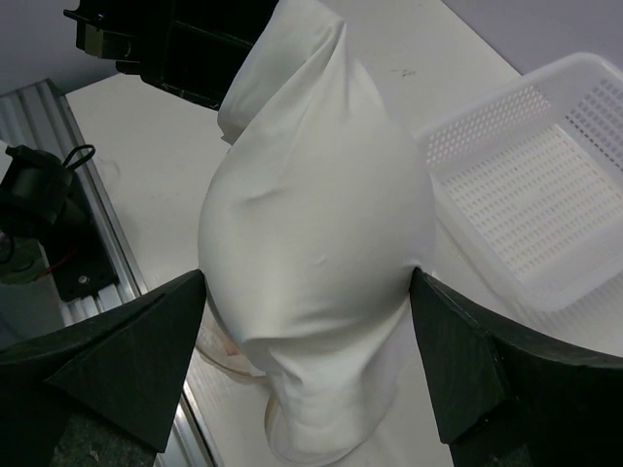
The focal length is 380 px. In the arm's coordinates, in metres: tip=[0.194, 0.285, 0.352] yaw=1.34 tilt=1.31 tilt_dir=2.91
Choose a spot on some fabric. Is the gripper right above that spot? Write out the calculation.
Fabric: at (316, 226)
Spot straight below the gripper: (305, 278)
Error right in the picture ≈ 0.004 m
Error up in the picture ≈ 0.007 m
Picture right, in the arm's axes = (cos(yaw), sin(yaw)) = (cos(1.34), sin(1.34)) = (0.229, 0.973)
Picture up, in the arm's axes = (-sin(yaw), cos(yaw)) = (-0.973, 0.229)
Move = error right × picture right + error up × picture up = 0.004 × (0.229, 0.973) + 0.007 × (-0.973, 0.229) = (-0.006, 0.005) m
New position = tip + move = (0.194, 0.285) + (-0.006, 0.005) = (0.188, 0.290) m
Length of the move = √((-0.006)² + 0.005²) = 0.008 m
Lined up (within 0.02 m)? 0.008 < 0.02, so yes
